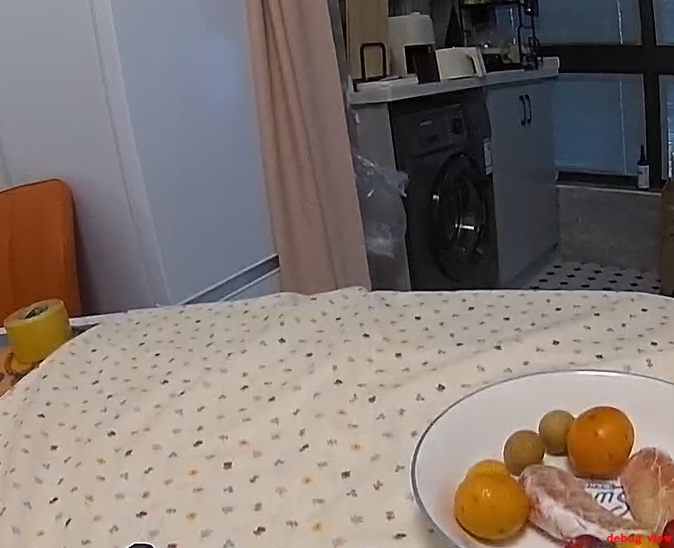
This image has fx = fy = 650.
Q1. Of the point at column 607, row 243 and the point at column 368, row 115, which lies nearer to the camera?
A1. the point at column 368, row 115

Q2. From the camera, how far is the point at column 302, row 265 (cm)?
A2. 152 centimetres

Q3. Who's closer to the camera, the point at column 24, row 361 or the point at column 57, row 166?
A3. the point at column 24, row 361

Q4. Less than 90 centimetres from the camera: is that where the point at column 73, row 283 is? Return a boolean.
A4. false

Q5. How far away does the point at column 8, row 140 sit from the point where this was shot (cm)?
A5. 142 centimetres

